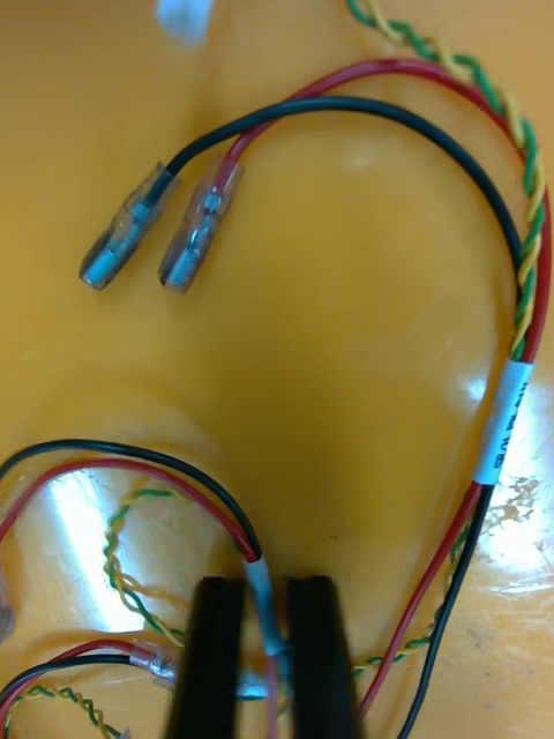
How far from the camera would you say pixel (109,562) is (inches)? approx. 4.0 in
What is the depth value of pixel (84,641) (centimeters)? approx. 11.0 cm
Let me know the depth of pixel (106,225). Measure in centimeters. approx. 7.6 cm
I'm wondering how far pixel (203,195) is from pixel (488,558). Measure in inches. approx. 3.4 in
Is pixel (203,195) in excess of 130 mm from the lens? nope
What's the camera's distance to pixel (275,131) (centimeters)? approx. 6.9 cm
